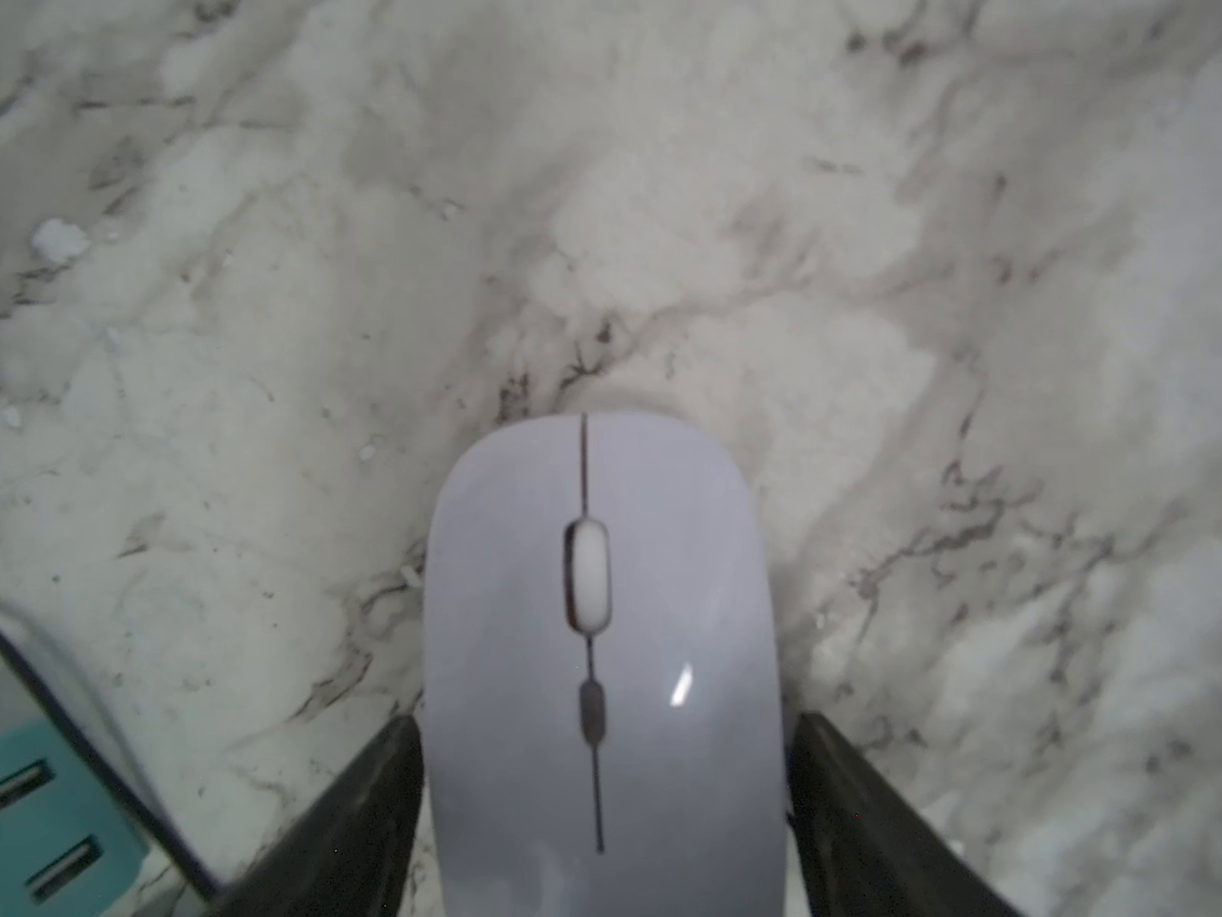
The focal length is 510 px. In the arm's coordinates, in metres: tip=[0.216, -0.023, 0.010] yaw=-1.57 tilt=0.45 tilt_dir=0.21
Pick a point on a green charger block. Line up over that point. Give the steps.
Green charger block: at (1, 835)
Going straight down, the gripper lands at: (599, 727)
Gap right in the picture ≈ -0.110 m
Gap up in the picture ≈ -0.016 m
Picture right, in the arm's axes = (cos(yaw), sin(yaw)) = (cos(-1.57), sin(-1.57)) = (0.001, -1.000)
Picture up, in the arm's axes = (-sin(yaw), cos(yaw)) = (1.000, 0.001)
Move = gap right · picture right + gap up · picture up = -0.110 · (0.001, -1.000) + (-0.016) · (1.000, 0.001) = (-0.016, 0.110) m
New position = tip + move = (0.216, -0.023) + (-0.016, 0.110) = (0.200, 0.087) m
Length of the move = √((-0.016)² + 0.110²) = 0.111 m
Lined up already (within 0.02 m)? 0.111 ≥ 0.02, so no
